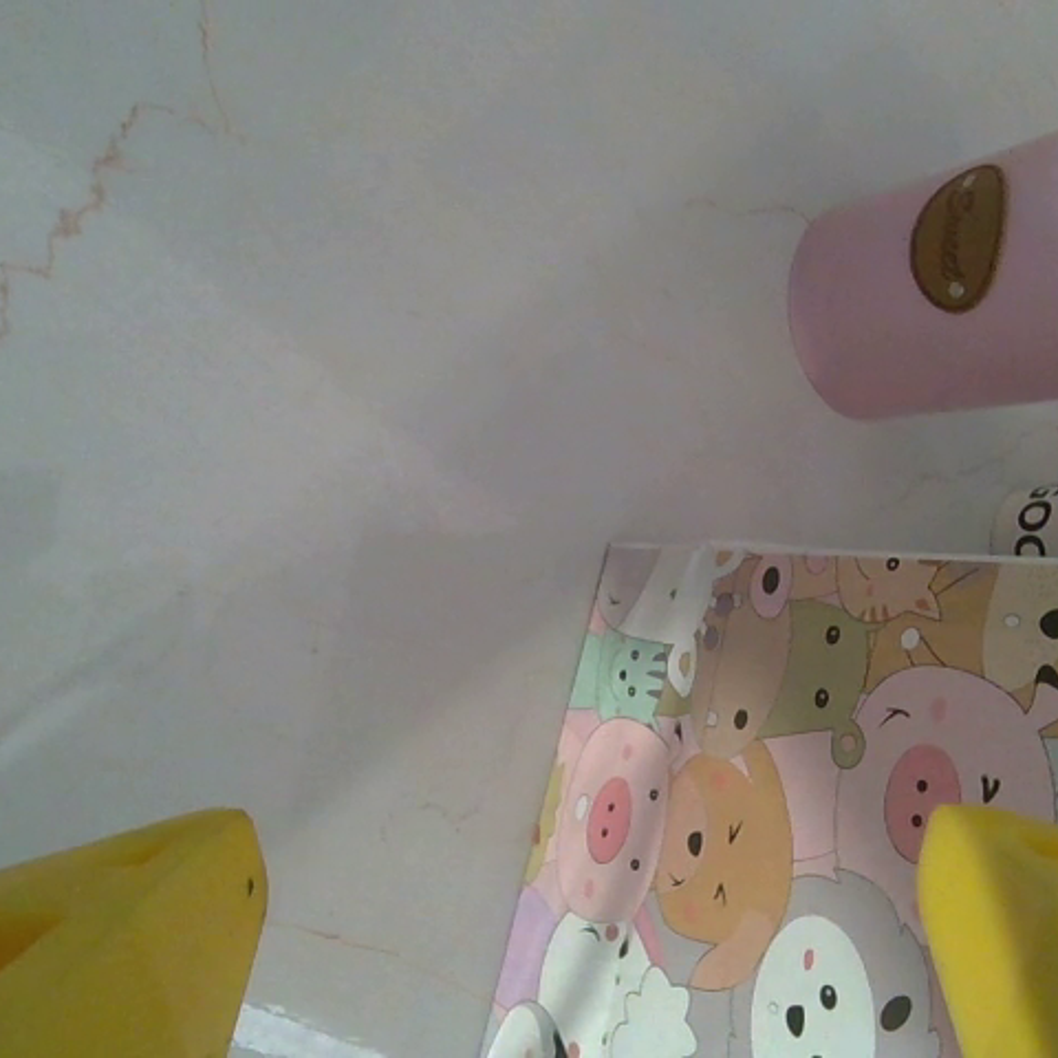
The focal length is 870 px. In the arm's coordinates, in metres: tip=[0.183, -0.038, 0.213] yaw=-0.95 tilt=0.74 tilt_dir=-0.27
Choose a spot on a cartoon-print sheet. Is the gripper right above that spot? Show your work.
Cartoon-print sheet: pixel (779, 715)
Spot straight below the gripper: (201, 643)
Error right in the picture: about 0.132 m
Error up in the picture: about -0.020 m
Picture right, in the arm's axes = (cos(yaw), sin(yaw)) = (cos(-0.95), sin(-0.95)) = (0.582, -0.813)
Picture up, in the arm's axes = (-sin(yaw), cos(yaw)) = (0.813, 0.582)
Move = error right * picture right + error up * picture up = 0.132 * (0.582, -0.813) + (-0.020) * (0.813, 0.582) = (0.061, -0.119) m
New position = tip + move = (0.183, -0.038) + (0.061, -0.119) = (0.244, -0.157) m
Distance to move = sqrt(0.061^2 + (-0.119)^2) = 0.134 m
Lined up (within 0.02 m)? 0.134 >= 0.02, so no
